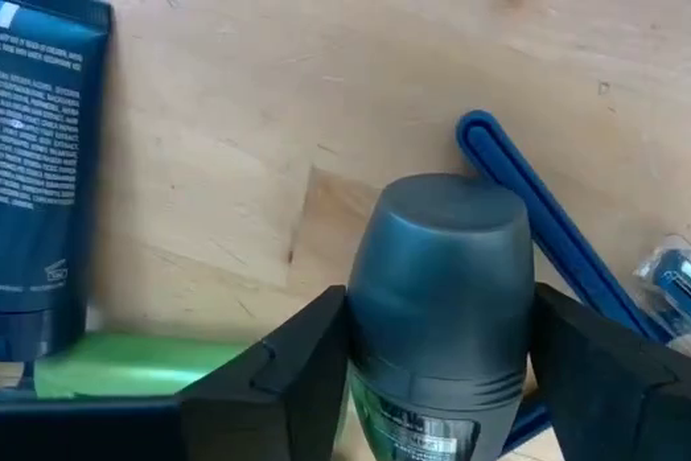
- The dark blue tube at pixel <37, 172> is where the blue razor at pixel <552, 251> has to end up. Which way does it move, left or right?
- Left.
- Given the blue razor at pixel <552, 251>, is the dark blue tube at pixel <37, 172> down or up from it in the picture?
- Up.
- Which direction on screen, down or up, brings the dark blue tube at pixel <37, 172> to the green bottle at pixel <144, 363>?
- Down.
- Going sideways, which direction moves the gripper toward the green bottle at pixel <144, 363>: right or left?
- Left.
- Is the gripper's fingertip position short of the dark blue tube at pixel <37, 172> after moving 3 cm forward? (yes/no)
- No.
